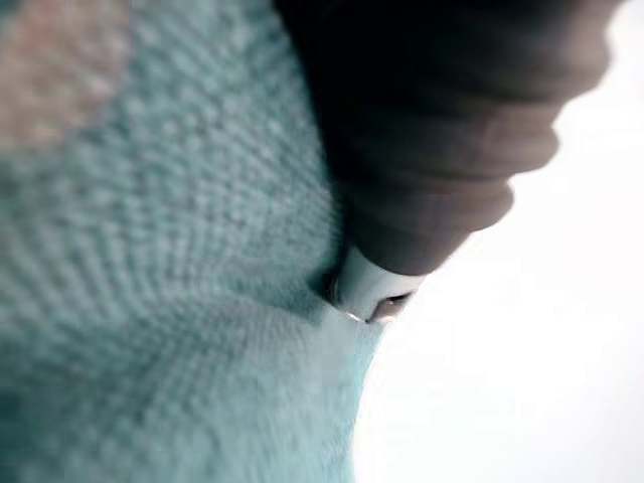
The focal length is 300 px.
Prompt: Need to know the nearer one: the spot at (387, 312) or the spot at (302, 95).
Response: the spot at (302, 95)

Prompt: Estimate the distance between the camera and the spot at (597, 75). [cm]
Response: 4.9 cm

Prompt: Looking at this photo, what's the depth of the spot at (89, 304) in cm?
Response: 4.2 cm

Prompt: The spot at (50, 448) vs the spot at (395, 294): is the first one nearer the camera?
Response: yep

